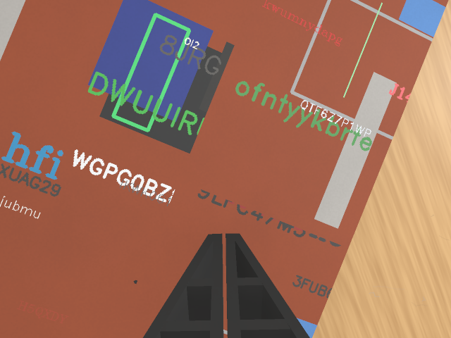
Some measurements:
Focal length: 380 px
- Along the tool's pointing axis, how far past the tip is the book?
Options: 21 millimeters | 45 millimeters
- 21 millimeters
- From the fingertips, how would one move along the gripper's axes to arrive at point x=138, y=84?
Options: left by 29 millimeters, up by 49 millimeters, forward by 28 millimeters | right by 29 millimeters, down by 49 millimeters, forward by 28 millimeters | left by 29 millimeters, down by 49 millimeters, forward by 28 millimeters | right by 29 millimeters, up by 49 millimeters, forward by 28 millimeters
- left by 29 millimeters, up by 49 millimeters, forward by 28 millimeters
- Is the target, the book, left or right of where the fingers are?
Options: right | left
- left
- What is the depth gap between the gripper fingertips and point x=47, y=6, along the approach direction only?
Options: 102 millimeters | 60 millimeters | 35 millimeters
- 35 millimeters
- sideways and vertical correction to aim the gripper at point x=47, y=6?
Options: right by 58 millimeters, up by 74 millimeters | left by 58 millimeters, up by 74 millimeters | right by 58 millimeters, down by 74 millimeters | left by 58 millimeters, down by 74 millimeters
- left by 58 millimeters, up by 74 millimeters
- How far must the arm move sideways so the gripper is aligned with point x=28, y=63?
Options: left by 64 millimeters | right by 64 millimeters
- left by 64 millimeters
